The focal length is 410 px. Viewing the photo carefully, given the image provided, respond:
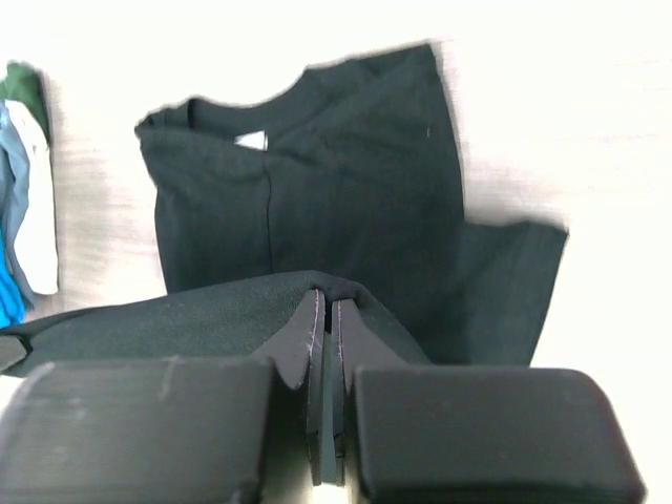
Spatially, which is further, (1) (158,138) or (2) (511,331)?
(1) (158,138)

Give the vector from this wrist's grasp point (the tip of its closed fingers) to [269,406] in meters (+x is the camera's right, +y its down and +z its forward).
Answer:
(-0.003, -0.004, -0.112)

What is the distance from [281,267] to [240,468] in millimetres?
290

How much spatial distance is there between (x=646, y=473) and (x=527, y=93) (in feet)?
0.729

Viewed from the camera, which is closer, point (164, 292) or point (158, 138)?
point (158, 138)

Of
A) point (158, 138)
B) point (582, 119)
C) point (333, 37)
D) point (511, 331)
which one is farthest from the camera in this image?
point (158, 138)

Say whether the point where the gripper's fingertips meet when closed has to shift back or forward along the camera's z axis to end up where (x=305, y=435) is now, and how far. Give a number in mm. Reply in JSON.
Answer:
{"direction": "back", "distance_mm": 91}

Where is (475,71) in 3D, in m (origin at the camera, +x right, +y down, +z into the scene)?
(0.082, -0.107, 0.243)

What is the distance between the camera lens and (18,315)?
446 millimetres

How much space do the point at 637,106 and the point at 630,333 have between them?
12.0 cm

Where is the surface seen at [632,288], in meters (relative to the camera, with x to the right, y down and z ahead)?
(0.159, 0.020, 0.219)

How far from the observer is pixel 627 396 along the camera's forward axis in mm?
227

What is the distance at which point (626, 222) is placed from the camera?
0.218m

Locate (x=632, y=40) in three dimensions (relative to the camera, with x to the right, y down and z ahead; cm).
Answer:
(15.0, -10.8, 20.8)

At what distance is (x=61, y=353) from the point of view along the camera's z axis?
0.782 ft

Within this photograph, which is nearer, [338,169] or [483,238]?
[483,238]

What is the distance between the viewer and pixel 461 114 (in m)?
0.249

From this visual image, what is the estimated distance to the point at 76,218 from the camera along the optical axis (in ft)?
1.425

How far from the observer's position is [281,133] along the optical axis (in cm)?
30.4

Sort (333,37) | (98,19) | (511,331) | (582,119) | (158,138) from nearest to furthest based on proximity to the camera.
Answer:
(582,119) → (511,331) → (333,37) → (158,138) → (98,19)

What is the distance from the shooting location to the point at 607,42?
21.2 cm

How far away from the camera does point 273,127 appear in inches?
12.07

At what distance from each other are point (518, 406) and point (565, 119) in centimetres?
23.8

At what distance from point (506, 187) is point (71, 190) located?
0.428m

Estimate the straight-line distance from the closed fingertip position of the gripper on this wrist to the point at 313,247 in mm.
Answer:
154

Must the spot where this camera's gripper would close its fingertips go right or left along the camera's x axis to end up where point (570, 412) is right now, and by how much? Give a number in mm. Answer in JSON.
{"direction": "right", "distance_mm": 21}

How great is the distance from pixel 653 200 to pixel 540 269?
0.065 metres
